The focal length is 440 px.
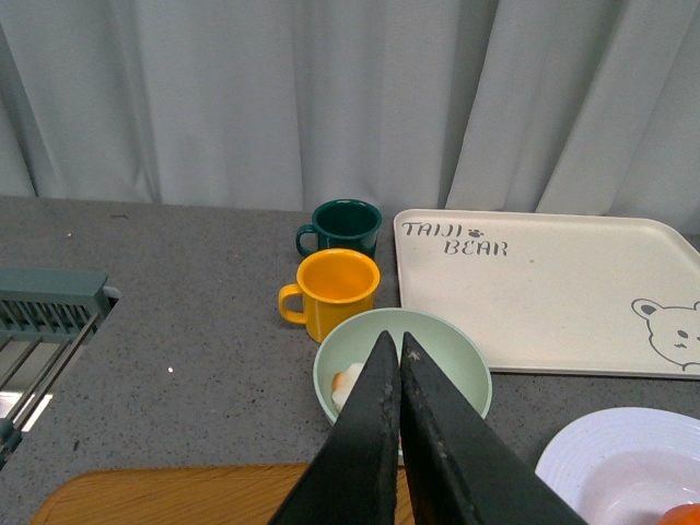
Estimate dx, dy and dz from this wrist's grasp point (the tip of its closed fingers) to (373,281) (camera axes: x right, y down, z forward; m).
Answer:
(0.012, -0.007, 0.297)

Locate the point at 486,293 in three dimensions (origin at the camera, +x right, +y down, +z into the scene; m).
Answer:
(0.155, 0.028, 0.493)

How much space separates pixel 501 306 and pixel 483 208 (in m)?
0.180

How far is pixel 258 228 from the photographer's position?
591mm

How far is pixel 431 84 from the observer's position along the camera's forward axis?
0.496 metres

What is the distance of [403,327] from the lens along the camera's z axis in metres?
0.387

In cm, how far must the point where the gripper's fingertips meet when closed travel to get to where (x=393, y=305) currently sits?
37.4

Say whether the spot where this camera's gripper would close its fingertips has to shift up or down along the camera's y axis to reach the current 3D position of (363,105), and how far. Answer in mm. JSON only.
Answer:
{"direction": "up", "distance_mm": 217}

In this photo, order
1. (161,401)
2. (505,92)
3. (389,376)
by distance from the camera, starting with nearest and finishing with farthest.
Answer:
(389,376) → (161,401) → (505,92)

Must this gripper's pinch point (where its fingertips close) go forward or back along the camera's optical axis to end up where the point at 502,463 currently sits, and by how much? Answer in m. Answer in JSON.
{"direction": "back", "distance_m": 0.039}

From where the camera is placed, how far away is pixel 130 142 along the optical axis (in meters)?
0.586

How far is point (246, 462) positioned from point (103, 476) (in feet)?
0.325

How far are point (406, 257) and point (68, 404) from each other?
375 mm

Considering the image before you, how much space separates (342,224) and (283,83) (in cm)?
18.0

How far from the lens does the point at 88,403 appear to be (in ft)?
1.201

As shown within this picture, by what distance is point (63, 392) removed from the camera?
375mm

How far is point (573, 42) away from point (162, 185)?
0.549 metres

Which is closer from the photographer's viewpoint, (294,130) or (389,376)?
(389,376)

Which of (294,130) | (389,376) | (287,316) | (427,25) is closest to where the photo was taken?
(389,376)

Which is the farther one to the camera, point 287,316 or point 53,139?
point 53,139

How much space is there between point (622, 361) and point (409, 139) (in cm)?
33.7

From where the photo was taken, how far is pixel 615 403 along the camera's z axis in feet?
1.264

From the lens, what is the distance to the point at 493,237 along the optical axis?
580mm

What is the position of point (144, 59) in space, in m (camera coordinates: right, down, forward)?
(-0.241, -0.247, 0.510)

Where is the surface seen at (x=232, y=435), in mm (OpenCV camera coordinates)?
(-92, 132, 344)

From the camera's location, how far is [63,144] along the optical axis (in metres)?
0.574

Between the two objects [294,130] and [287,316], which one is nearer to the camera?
[287,316]
